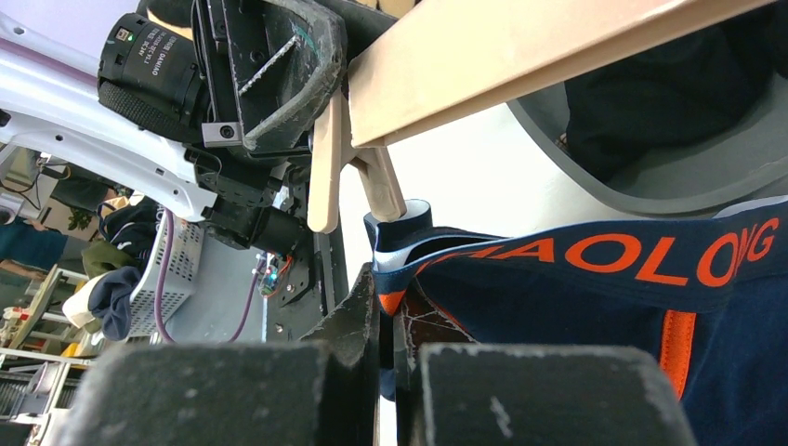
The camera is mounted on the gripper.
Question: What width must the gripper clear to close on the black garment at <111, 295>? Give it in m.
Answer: 0.073m

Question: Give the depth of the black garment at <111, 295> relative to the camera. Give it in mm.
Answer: 708mm

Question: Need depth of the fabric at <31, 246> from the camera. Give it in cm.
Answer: 360.1cm

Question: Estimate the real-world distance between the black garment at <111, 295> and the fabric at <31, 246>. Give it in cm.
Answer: 400.1cm

